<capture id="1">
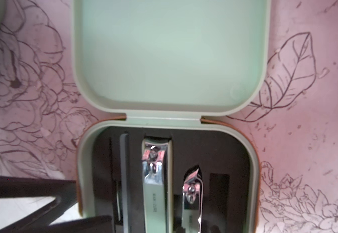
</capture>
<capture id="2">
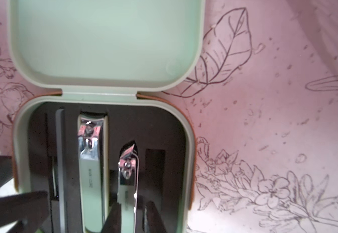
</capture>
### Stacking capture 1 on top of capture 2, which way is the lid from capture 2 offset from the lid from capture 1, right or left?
Left

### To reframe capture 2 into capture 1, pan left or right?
Left

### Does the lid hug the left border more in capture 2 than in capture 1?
Yes

